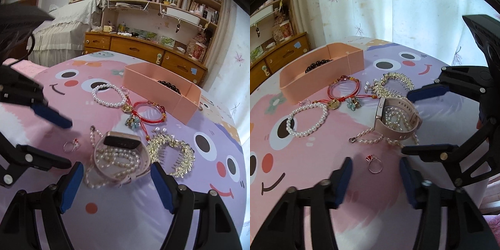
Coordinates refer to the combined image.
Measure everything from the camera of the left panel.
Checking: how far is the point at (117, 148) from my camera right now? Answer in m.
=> About 0.144 metres.
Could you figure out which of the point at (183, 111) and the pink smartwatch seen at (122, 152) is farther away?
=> The point at (183, 111).
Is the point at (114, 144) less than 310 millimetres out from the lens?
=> yes
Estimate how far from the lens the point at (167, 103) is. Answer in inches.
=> Somewhere near 8.6 inches.
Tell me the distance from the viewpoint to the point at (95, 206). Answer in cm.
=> 9.7 centimetres, roughly.
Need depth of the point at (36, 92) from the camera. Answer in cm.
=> It's 11.1 centimetres away.
